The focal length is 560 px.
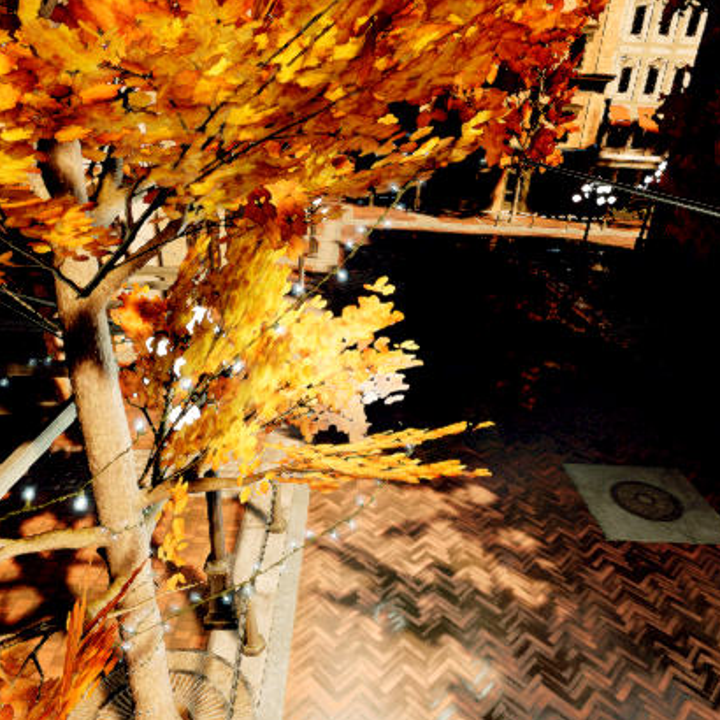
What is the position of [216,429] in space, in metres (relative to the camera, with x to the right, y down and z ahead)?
(-0.86, 0.43, 3.31)

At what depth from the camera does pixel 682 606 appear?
6.98 metres

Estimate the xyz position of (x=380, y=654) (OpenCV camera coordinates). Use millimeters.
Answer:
(225, 3330, 6066)

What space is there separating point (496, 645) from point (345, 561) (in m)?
2.19

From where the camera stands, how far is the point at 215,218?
2622 millimetres

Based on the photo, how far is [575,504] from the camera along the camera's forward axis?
29.1 ft

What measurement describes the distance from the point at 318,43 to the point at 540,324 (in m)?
16.6

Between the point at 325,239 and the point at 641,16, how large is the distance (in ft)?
78.7

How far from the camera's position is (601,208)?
38625 mm

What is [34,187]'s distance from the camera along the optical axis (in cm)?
262

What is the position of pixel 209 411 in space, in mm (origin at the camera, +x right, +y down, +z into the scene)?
(-935, 335, 3455)

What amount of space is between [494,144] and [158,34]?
1.57 meters

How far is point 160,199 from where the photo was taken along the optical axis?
226 cm

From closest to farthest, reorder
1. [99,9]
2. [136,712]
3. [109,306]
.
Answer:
[99,9] < [136,712] < [109,306]

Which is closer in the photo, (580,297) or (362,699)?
(362,699)

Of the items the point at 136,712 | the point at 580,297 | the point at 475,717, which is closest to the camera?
the point at 136,712

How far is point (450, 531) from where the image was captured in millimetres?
8107

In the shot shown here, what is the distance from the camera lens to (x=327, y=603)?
6712mm

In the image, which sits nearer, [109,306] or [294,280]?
[109,306]

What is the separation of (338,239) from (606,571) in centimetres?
2181

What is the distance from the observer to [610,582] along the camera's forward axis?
288 inches

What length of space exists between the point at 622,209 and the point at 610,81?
785cm

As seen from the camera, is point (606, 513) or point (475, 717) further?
point (606, 513)
